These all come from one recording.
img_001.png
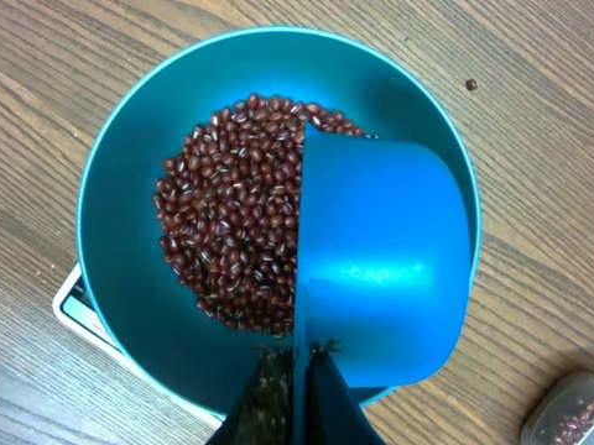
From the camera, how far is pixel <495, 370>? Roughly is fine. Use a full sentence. From the look of it, pixel <495, 370> is 29 cm from the camera.
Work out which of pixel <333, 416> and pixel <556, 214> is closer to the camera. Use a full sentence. Between pixel <333, 416> and pixel <556, 214>, the lens is nearest to pixel <333, 416>.
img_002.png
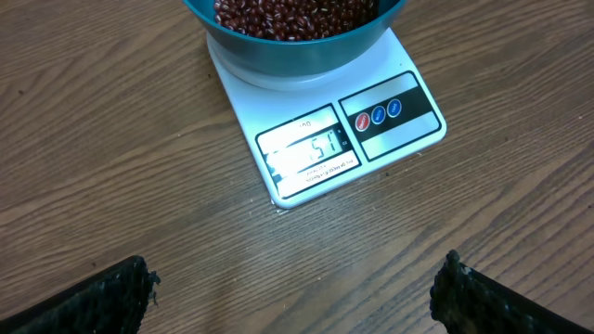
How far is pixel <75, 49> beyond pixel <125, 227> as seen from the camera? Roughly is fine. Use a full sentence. The range offset of pixel <75, 49> beyond pixel <125, 227> is 5 cm.
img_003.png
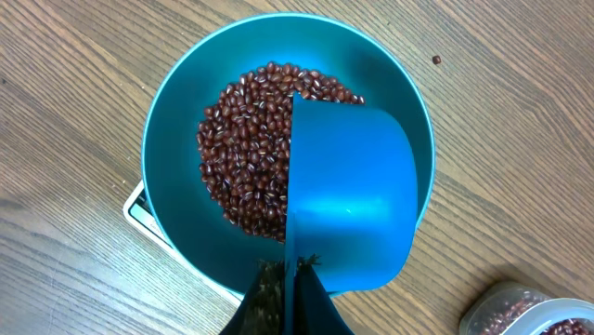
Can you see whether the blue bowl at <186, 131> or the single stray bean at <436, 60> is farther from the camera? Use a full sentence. Of the blue bowl at <186, 131> and the single stray bean at <436, 60>, the more distant from the viewpoint is the single stray bean.
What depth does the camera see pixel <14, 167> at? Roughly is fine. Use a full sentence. The estimated depth of pixel <14, 167> from the camera is 27 cm.
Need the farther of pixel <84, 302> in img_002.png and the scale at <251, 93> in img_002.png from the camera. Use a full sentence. Given pixel <84, 302> in img_002.png and the scale at <251, 93> in img_002.png, the farther one from the lens is the scale at <251, 93> in img_002.png.
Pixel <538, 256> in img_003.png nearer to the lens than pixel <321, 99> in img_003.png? No.
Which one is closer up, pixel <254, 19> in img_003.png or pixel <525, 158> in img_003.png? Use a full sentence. Of pixel <254, 19> in img_003.png and pixel <525, 158> in img_003.png, the shallower in depth is pixel <254, 19> in img_003.png.
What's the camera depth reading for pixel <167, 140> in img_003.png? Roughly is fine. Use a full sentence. Looking through the camera, pixel <167, 140> in img_003.png is about 18 cm away.
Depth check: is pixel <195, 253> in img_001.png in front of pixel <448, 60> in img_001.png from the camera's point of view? Yes.
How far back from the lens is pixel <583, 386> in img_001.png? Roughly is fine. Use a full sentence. Pixel <583, 386> in img_001.png lies at roughly 26 cm from the camera.
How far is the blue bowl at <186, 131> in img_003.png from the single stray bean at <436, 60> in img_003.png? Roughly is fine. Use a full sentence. Measured point to point, the blue bowl at <186, 131> in img_003.png and the single stray bean at <436, 60> in img_003.png are 22 cm apart.
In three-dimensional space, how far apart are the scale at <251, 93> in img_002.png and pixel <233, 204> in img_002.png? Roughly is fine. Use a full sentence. The scale at <251, 93> in img_002.png and pixel <233, 204> in img_002.png are 9 cm apart.
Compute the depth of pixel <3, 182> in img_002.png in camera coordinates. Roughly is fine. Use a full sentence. Along the camera's viewing axis, pixel <3, 182> in img_002.png is 25 cm out.
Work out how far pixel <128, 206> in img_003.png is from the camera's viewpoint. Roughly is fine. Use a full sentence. Measured from the camera, pixel <128, 206> in img_003.png is 26 cm away.
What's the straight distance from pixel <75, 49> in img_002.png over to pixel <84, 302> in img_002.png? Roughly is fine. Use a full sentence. The real-world distance between pixel <75, 49> in img_002.png and pixel <84, 302> in img_002.png is approximately 31 cm.
